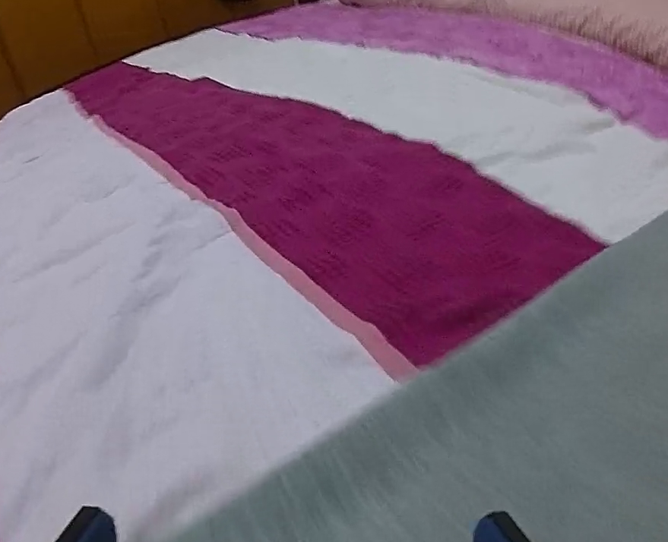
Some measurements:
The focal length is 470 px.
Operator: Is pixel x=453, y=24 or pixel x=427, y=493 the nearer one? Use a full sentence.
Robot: Of pixel x=453, y=24 and pixel x=427, y=493, the one in front from the camera's view is pixel x=427, y=493.
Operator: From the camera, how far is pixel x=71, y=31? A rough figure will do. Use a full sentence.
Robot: The camera is separated from pixel x=71, y=31 by 190 centimetres.
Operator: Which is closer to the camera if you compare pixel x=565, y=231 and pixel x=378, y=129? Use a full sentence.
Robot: Of the two, pixel x=565, y=231 and pixel x=378, y=129, the one nearest the camera is pixel x=565, y=231.
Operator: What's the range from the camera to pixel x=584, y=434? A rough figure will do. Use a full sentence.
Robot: By my estimate, pixel x=584, y=434 is 17 centimetres from the camera.
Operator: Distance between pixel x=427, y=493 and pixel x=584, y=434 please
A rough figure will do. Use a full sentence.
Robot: The actual distance between pixel x=427, y=493 and pixel x=584, y=434 is close to 8 centimetres.
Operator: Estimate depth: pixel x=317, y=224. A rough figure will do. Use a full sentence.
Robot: The distance between the lens and pixel x=317, y=224 is 31 centimetres.
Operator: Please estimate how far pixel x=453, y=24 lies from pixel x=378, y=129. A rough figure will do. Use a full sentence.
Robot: Measured point to point, pixel x=453, y=24 and pixel x=378, y=129 are 65 centimetres apart.
